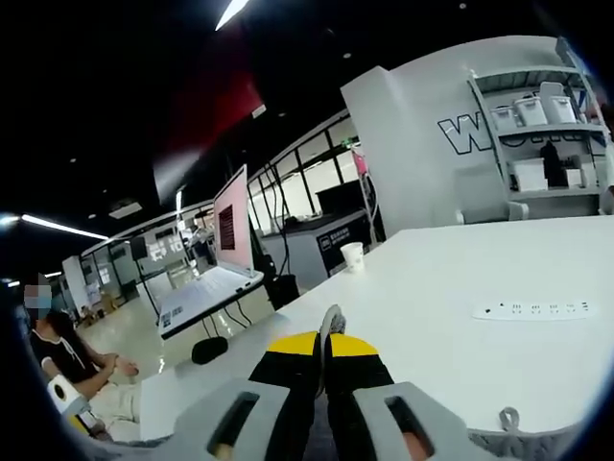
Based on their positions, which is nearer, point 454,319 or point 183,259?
point 454,319

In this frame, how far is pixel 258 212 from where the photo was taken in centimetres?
562.9

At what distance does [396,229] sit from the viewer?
2.54 meters

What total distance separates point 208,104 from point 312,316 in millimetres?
546

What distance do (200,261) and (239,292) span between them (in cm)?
453.2

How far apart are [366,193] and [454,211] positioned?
1.15 metres

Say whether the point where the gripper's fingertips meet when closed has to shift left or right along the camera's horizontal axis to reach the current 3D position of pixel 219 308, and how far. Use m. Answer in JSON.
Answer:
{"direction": "left", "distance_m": 0.210}

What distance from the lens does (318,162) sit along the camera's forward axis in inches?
156.17

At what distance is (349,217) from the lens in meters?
2.49

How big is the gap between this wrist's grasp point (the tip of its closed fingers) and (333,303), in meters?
0.37

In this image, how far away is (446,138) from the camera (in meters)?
1.85

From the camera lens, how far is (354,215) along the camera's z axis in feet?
8.36

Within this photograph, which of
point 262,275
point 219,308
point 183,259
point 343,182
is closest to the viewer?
point 219,308

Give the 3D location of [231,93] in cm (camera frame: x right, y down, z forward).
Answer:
(-17.1, -28.6, 28.9)

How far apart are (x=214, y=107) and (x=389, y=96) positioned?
2.46m

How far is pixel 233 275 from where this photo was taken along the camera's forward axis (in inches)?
18.92

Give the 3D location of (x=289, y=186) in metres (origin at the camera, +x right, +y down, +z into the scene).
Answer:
(-0.757, -1.336, 4.849)

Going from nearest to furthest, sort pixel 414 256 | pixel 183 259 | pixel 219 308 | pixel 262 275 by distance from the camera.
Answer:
pixel 219 308
pixel 262 275
pixel 414 256
pixel 183 259

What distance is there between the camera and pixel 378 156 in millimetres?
2361

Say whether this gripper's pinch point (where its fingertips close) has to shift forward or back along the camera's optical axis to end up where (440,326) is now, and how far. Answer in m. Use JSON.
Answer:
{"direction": "forward", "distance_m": 0.150}

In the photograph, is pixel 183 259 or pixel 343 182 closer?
pixel 343 182

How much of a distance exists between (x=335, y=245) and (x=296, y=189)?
9.191 ft

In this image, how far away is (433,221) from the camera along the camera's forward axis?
2165 mm

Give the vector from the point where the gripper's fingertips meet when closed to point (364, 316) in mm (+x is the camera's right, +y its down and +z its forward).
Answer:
(80, 100, 264)

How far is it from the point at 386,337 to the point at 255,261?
411 mm

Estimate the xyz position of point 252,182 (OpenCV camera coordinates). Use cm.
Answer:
(-193.6, -167.3, 546.6)
